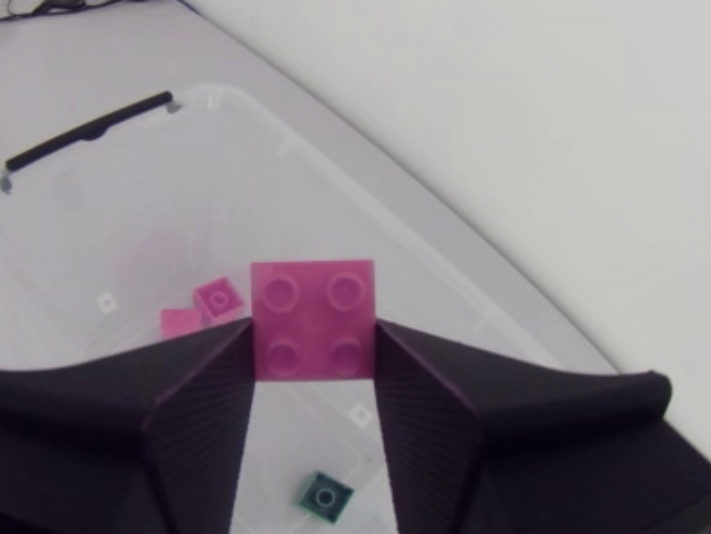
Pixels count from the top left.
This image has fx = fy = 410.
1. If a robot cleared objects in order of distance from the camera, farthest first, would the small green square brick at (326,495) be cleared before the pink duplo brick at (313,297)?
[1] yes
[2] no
[1] yes
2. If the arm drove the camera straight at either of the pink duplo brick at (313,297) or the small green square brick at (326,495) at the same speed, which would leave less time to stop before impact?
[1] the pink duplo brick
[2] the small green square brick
[1] the pink duplo brick
